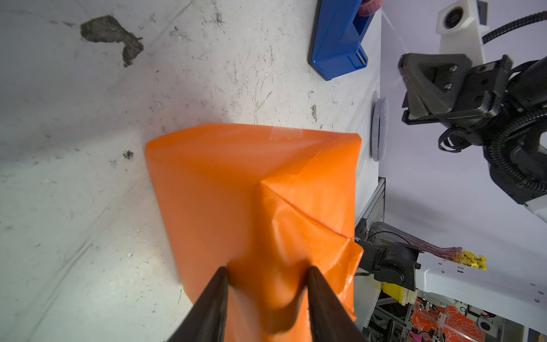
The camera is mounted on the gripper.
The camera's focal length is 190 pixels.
<question>From where the camera sits, does the spot at pixel (474,107) lie nearer than the spot at pixel (416,196)?</question>
<answer>Yes</answer>
<question>From where this photo was taken, how far away is the spot at pixel (172,266)? Report lengths in meters.</question>
<answer>0.176 m</answer>
<question>which is nearer, the spot at pixel (330,184) or the spot at pixel (263,181)</question>
<answer>The spot at pixel (263,181)</answer>
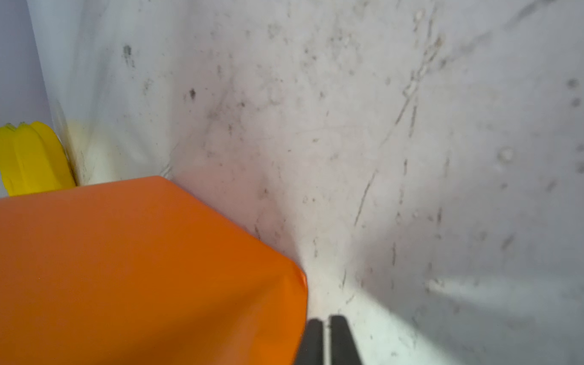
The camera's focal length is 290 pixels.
<question>From where the camera sits, does the spot at pixel (277,162) lie nearer than the spot at pixel (134,102)?</question>
<answer>Yes</answer>
<question>From where this photo was taken, how far away is the spot at pixel (360,6)? Report lengths in meters.</question>
<answer>0.085 m</answer>
<question>which is nearer, the spot at pixel (224,224) or the spot at pixel (350,132)</question>
<answer>The spot at pixel (350,132)</answer>
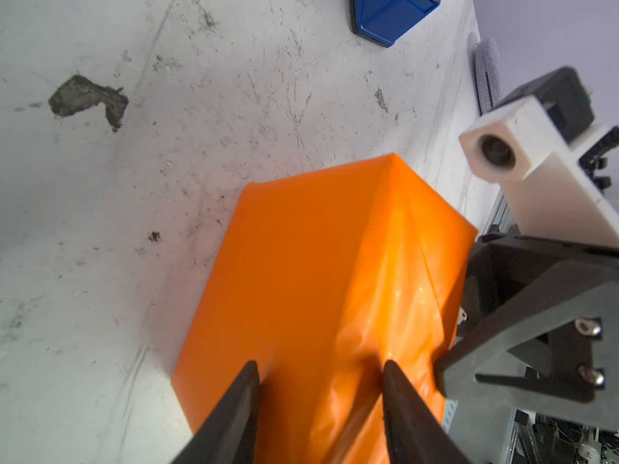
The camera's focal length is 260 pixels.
<question>From where the camera sits, does the spot at pixel (548,391) lie nearer than the spot at pixel (76,355)?</question>
<answer>Yes</answer>
<question>From where this photo was taken, how far away is the spot at pixel (478,381)? Report lengths in meters.</question>
<answer>0.111 m</answer>
<question>which is nearer, the spot at pixel (155,279) or the spot at pixel (296,137)</question>
<answer>The spot at pixel (155,279)</answer>
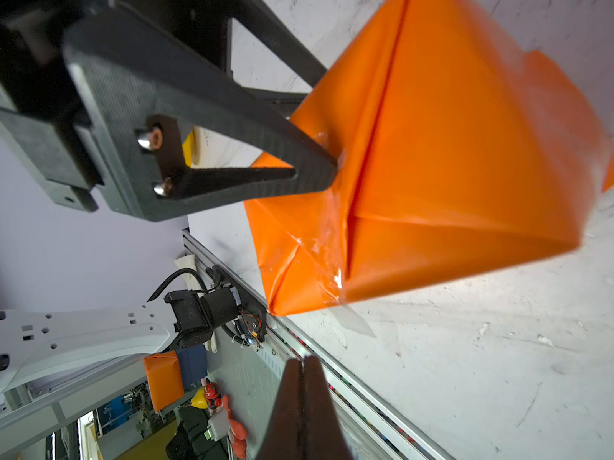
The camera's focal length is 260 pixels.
<question>From where the camera sits, does the spot at pixel (553,196) lie nearer than the spot at pixel (605,210)?</question>
<answer>Yes</answer>
<question>From where this photo was taken, how far away is the spot at pixel (188,260)? Report lengths in meters.</question>
<answer>0.692 m</answer>
<question>which is nearer, the spot at pixel (303,158) or the spot at pixel (86,332)</question>
<answer>The spot at pixel (303,158)</answer>
